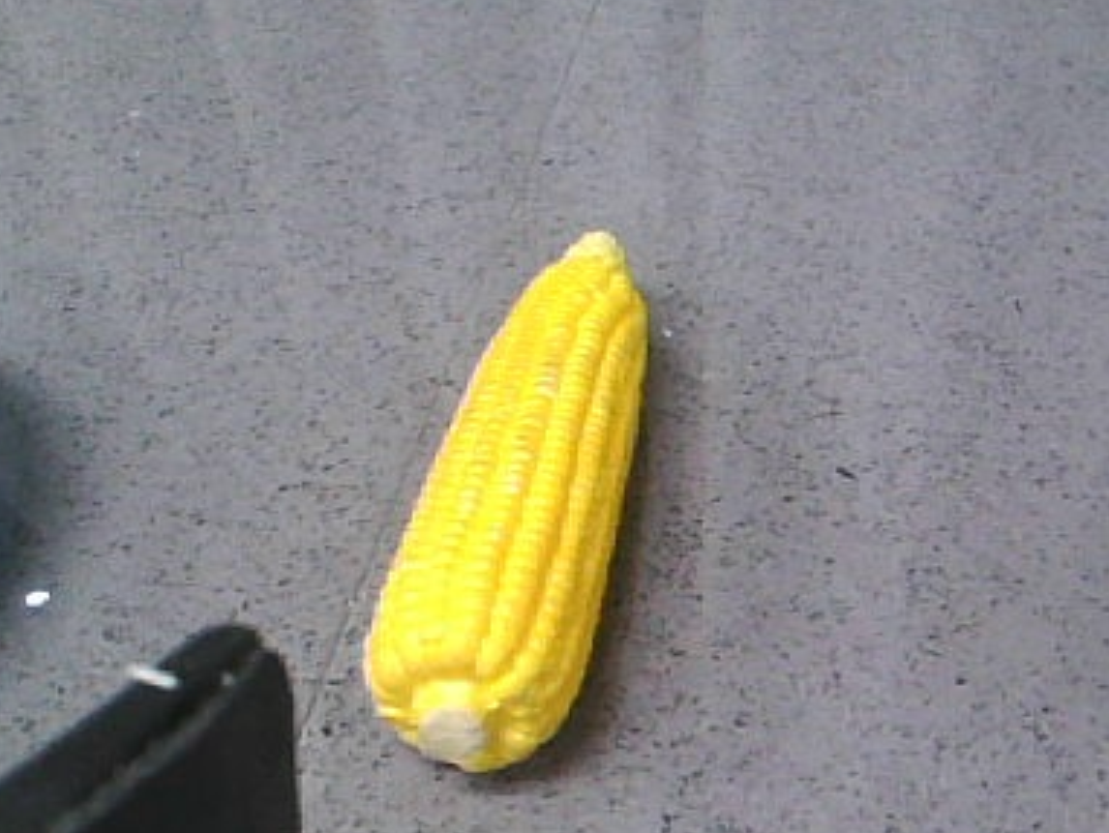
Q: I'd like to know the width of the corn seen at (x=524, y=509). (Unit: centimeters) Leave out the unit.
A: 4.6
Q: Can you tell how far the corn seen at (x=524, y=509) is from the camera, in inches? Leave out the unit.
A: 12.9
